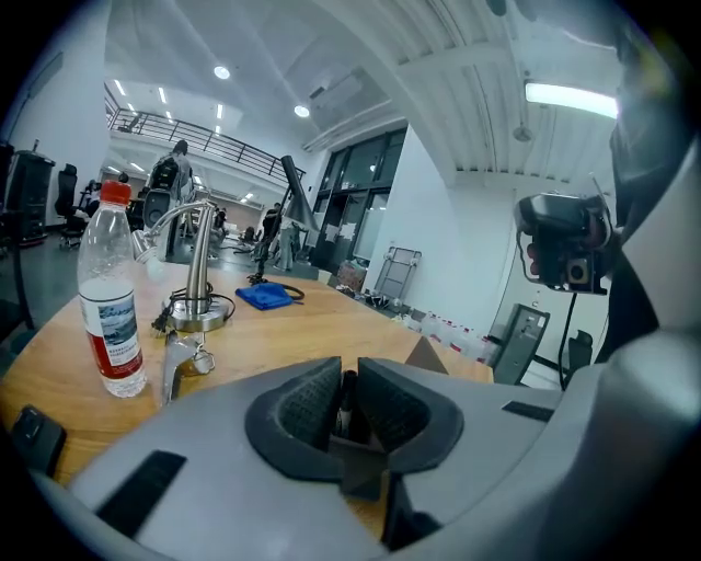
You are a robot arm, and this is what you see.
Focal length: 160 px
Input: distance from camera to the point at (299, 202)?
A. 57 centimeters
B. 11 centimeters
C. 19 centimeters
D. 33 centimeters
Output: A
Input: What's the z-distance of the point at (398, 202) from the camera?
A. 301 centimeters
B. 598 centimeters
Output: A
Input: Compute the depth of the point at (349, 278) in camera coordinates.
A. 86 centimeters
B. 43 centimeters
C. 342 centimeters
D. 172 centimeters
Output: C
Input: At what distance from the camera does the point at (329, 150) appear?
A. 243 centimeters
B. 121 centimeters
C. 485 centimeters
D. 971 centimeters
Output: C
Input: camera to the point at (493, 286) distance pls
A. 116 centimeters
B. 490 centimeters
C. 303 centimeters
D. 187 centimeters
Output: D
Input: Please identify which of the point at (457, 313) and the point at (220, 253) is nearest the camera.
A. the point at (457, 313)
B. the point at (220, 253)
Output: A
